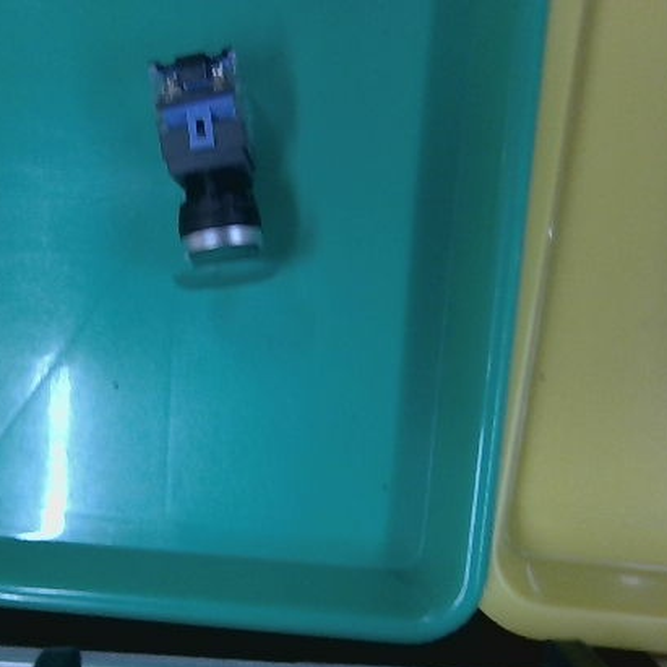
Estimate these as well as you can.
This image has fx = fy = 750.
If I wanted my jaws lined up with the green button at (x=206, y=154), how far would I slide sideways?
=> 2.7 cm to the left
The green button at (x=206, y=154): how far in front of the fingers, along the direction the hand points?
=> about 10.2 cm
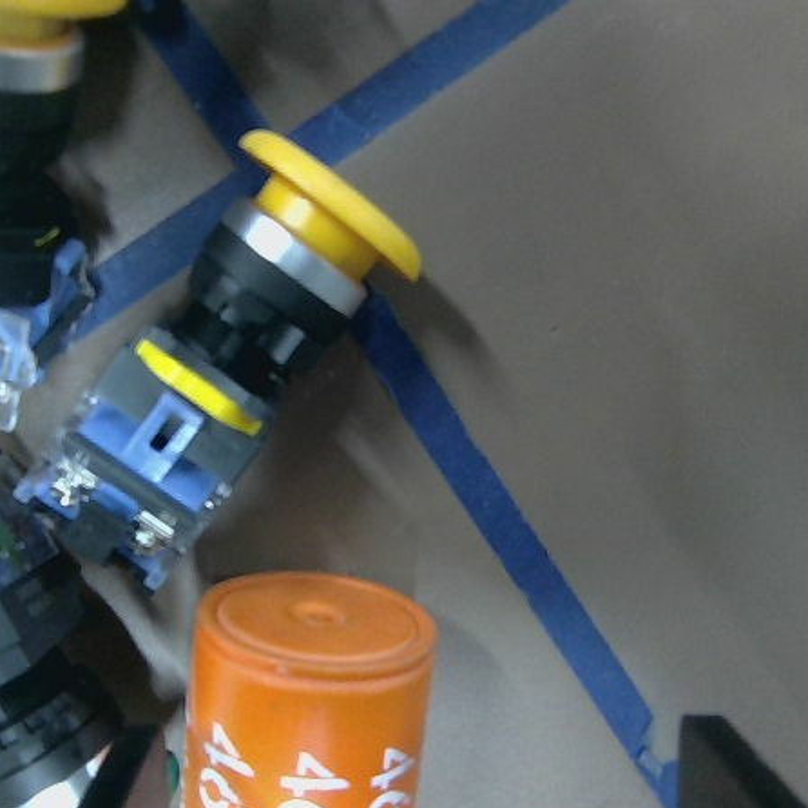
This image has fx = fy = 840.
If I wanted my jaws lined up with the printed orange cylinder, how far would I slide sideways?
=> 1.9 cm to the left
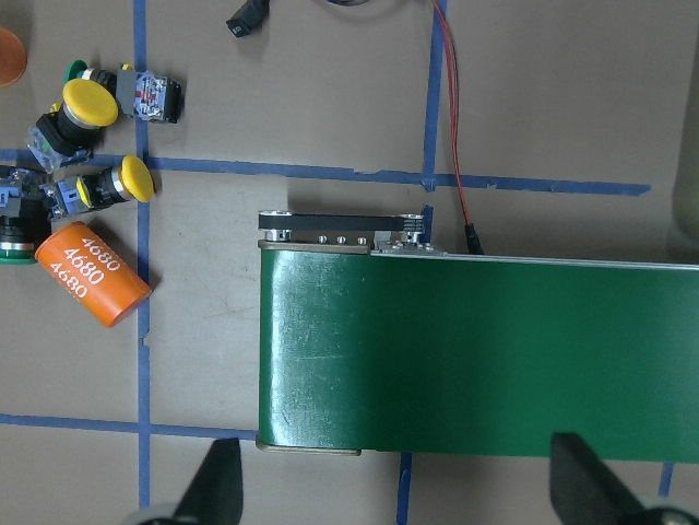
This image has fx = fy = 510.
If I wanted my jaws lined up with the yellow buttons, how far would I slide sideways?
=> 20.6 cm to the left
